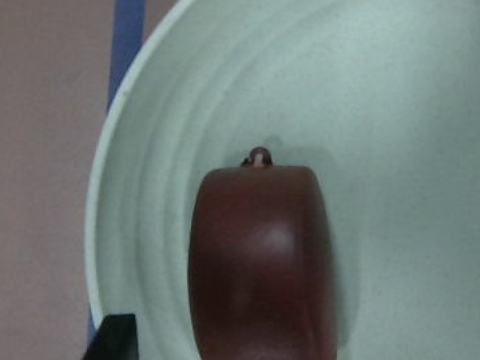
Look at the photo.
What is the two-direction offset between the gripper axis and the plate located at (463, 44) (centimeters)? A rough figure will do. Positive means right and up. -> (+4, +7)
How far does the arm still need to advance before the fingertips are even with the plate located at (463, 44) (centimeters)? A rough figure will do. -> 2
